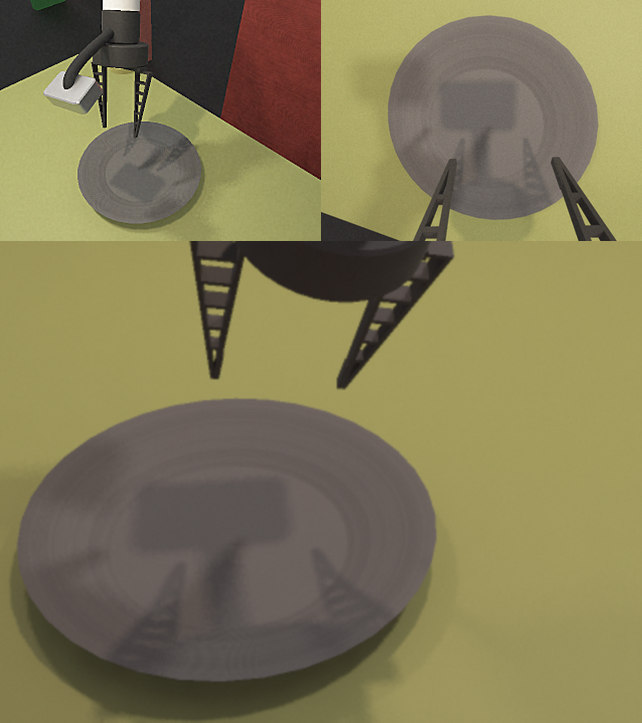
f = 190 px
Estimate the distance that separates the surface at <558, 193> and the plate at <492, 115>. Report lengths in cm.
about 11.3 centimeters
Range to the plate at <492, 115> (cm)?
about 22.2 centimeters
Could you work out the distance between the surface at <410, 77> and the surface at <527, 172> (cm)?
about 17.2 centimeters
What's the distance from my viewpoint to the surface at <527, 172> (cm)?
about 23.0 centimeters
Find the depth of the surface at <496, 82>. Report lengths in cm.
about 21.1 centimeters
